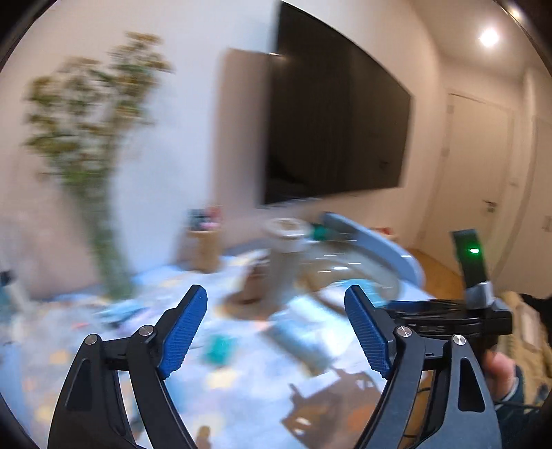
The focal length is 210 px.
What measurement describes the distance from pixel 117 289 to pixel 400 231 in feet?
6.598

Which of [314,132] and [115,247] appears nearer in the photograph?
[115,247]

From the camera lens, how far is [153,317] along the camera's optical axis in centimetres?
34.1

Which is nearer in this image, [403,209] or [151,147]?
[151,147]

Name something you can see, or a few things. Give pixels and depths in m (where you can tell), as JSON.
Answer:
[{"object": "pale cloth", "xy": [296, 334], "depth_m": 0.311}, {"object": "large dark TV", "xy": [335, 113], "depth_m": 0.532}, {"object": "wooden holder", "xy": [204, 249], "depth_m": 0.472}, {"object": "tall green plant", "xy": [93, 145]}]

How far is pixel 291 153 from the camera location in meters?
0.500

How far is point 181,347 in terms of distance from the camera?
74 mm

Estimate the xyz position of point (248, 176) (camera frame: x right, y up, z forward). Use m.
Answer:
(-0.068, 0.149, 0.566)

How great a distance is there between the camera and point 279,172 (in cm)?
50.2

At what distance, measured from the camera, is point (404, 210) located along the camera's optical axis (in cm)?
155.2

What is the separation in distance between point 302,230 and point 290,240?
0.030 metres

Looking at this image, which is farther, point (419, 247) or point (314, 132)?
point (419, 247)

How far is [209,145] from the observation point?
1.515 feet

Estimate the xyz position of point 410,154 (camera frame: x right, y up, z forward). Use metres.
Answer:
(0.942, 0.525, 1.178)

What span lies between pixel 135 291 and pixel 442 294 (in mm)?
2327

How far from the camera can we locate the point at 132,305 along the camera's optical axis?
0.338m

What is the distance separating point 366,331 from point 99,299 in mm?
538

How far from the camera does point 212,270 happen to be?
50.5 centimetres
